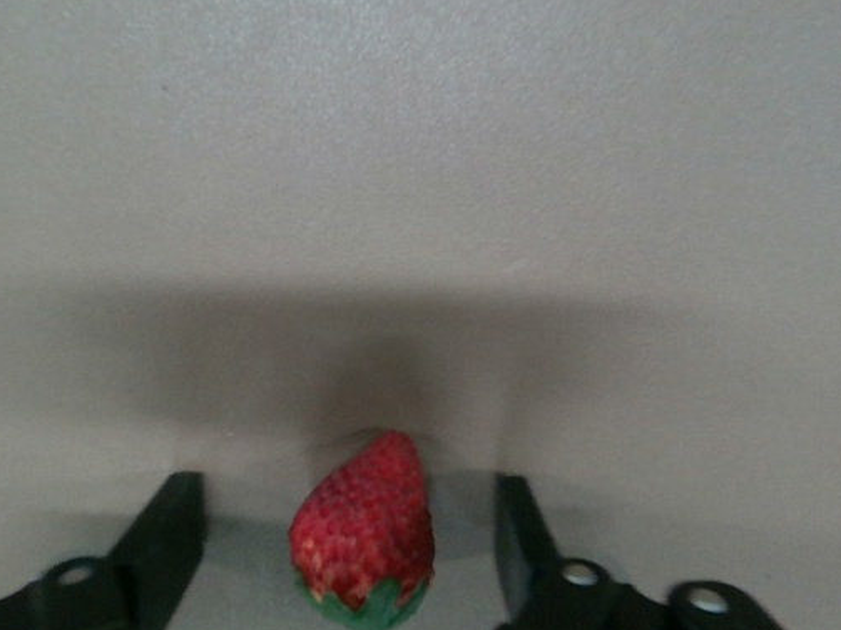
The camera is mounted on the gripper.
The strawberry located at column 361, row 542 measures three centimetres across.
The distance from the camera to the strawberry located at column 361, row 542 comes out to thirteen centimetres.
